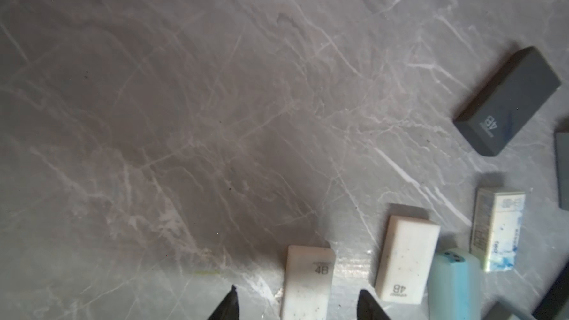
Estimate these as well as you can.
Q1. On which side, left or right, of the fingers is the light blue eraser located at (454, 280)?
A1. right

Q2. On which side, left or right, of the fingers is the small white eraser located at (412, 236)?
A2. right

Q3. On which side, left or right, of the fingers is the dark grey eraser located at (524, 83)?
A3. right

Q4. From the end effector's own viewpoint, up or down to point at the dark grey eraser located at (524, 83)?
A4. up

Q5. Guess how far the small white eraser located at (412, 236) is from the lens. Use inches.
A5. ~4.4 inches

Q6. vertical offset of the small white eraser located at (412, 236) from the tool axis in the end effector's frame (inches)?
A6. 0.5 inches up

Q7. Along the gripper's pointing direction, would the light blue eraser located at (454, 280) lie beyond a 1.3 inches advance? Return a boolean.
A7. false

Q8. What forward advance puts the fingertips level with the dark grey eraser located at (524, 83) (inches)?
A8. ~1.9 inches

